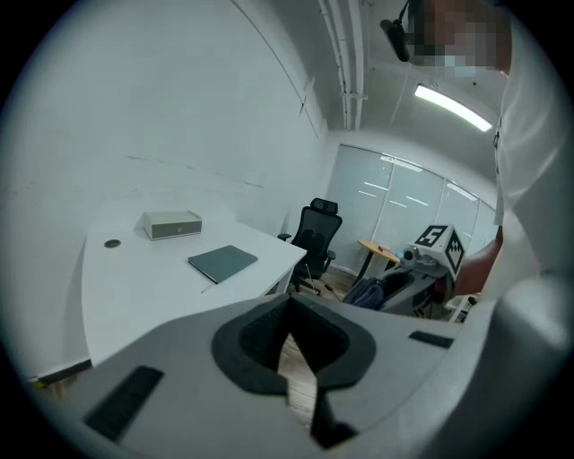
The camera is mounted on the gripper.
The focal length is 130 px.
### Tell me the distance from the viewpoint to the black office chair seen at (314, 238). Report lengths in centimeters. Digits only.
157.5

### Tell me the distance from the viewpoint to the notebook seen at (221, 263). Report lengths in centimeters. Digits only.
41.0

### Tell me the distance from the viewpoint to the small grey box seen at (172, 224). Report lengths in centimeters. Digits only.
44.5

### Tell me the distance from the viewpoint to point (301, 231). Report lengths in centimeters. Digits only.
164.4

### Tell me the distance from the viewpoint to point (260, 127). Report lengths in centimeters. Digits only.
81.5

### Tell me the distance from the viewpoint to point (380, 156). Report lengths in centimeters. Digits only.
203.3

